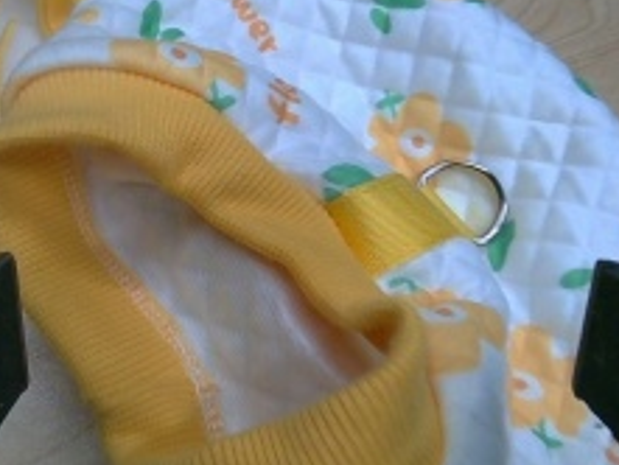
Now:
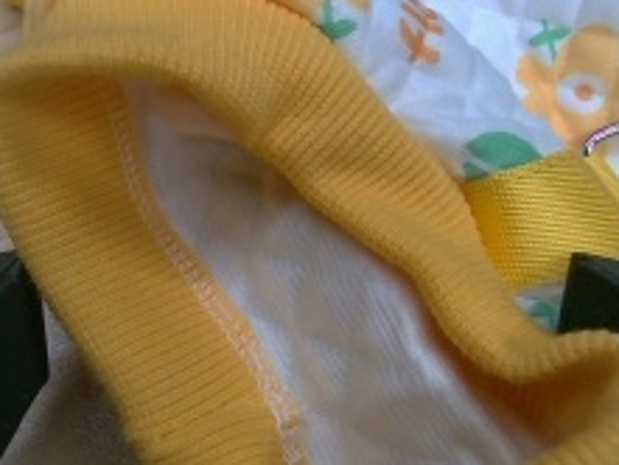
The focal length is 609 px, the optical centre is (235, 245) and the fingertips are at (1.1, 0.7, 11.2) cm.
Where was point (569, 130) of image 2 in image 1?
[409, 169]
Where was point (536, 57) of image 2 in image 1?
[382, 116]
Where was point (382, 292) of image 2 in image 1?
[264, 285]
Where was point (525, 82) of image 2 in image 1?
[374, 135]
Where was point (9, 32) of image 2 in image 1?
out of view
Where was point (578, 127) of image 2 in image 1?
[415, 167]
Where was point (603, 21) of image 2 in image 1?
[426, 90]
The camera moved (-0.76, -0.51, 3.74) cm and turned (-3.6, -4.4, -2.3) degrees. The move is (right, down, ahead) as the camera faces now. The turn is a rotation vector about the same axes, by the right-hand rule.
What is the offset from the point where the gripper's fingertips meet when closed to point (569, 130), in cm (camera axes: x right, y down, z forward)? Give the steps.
In image 1: (409, 169)
Lens distortion: small
Corrected for the turn = (409, 169) rotated by (3.6, 4.4, 2.3) degrees = (467, 136)
Disparity in x = 467 − 569 = -102 px
Pixels from centre = 467 − 235 = 232 px
Depth = (focal length × move right − pixels from centre × move ahead) / disparity = (609 × (-0.76) − 232 × 3.74) / (-102) = (-462.84 − 867.68) / (-102) = -1330.52 / (-102) = 13.0 cm
Right of the camera = (x − centre x) × depth / focal length = (569 − 235) × 13.0 / 609 = 7.1 cm
Down from the camera = (y − centre y) × depth / focal length = (130 − 245) × 13.0 / 609 = -2.5 cm
Offset = (right, down, depth) − fingertips = (7.1, -2.5, 13.0) − (1.1, 0.7, 11.2) = (6.0, -3.2, 1.8) cm
Between the fingers? no
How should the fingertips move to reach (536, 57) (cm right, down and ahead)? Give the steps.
In image 1: (382, 116)
Lens distortion: small
Corrected for the turn = (382, 116) rotated by (3.6, 4.4, 2.3) degrees = (441, 79)
Disparity in x = 441 − 536 = -95 px
Pixels from centre = 441 − 235 = 206 px
Depth = (focal length × move right − pixels from centre × move ahead) / disparity = (609 × (-0.76) − 206 × 3.74) / (-95) = (-462.84 − 770.44) / (-95) = -1233.28 / (-95) = 13.0 cm
Right of the camera = (x − centre x) × depth / focal length = (536 − 235) × 13.0 / 609 = 6.4 cm
Down from the camera = (y − centre y) × depth / focal length = (57 − 245) × 13.0 / 609 = -4.0 cm
Offset = (right, down, depth) − fingertips = (6.4, -4.0, 13.0) − (1.1, 0.7, 11.2) = (5.3, -4.7, 1.8) cm
Between the fingers? no
